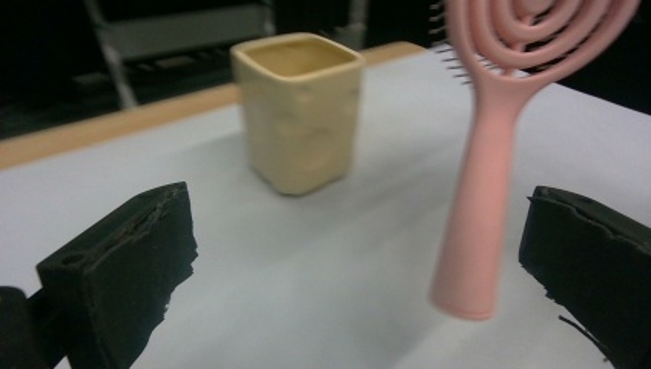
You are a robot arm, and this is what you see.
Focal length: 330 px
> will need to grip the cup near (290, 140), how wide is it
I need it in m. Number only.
0.10
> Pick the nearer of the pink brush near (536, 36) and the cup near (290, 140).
pink brush
